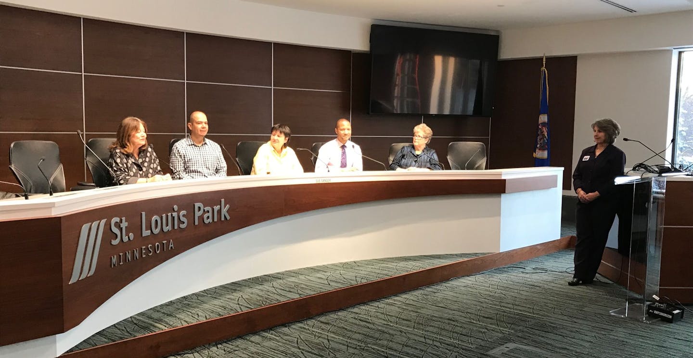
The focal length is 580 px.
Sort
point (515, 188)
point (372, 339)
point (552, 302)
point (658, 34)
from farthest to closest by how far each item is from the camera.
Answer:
point (658, 34)
point (515, 188)
point (552, 302)
point (372, 339)

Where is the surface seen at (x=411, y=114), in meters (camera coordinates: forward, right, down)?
(8.25, 0.91, -0.91)

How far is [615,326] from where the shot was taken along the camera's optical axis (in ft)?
12.0

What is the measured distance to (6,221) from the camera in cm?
247

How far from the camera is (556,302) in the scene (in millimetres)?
4152

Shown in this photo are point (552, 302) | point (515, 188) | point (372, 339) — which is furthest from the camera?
point (515, 188)

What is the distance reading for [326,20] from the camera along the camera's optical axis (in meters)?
7.57

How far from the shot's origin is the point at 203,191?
12.2 feet

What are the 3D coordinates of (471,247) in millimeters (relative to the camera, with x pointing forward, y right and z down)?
(5348, 1142, 623)

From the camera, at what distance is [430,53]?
8.13 m

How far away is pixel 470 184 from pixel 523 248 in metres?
0.85

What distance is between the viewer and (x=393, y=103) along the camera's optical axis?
8.10 metres

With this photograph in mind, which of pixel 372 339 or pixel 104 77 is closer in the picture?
pixel 372 339

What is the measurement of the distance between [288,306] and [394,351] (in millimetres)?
756

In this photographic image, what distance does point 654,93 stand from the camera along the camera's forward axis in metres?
7.44

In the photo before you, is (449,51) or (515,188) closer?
(515,188)

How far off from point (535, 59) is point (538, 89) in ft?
1.45

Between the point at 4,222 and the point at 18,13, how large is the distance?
12.1ft

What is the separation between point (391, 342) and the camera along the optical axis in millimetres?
3275

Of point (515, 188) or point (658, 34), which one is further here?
point (658, 34)

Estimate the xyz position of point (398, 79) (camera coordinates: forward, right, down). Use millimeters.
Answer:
(8039, 711, -1373)

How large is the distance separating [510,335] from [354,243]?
1.77 meters

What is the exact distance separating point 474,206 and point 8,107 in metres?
4.36
